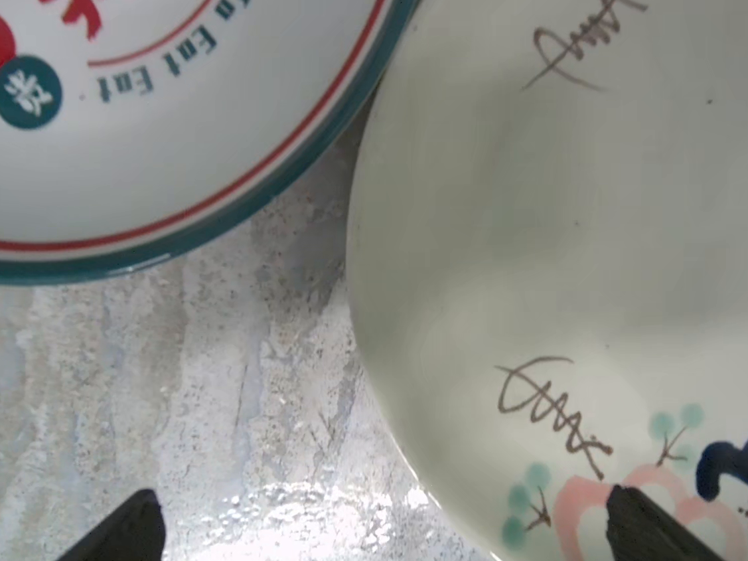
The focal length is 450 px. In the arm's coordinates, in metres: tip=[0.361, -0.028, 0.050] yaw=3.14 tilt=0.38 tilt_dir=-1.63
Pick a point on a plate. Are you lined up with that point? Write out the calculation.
Plate: at (677, 221)
Where the gripper would land: (375, 418)
Error right in the image ≈ 0.091 m
Error up in the image ≈ 0.057 m
Image right, in the arm's axes = (cos(yaw), sin(yaw)) = (cos(3.14), sin(3.14)) = (-1.000, 0.002)
Image up, in the arm's axes = (-sin(yaw), cos(yaw)) = (-0.002, -1.000)
Move = error right × image right + error up × image up = 0.091 × (-1.000, 0.002) + 0.057 × (-0.002, -1.000) = (-0.091, -0.057) m
Goal = tip + move = (0.361, -0.028) + (-0.091, -0.057) = (0.270, -0.085) m
Length of the move = √((-0.091)² + (-0.057)²) = 0.107 m
Lined up (within 0.02 m)? 0.107 ≥ 0.02, so no
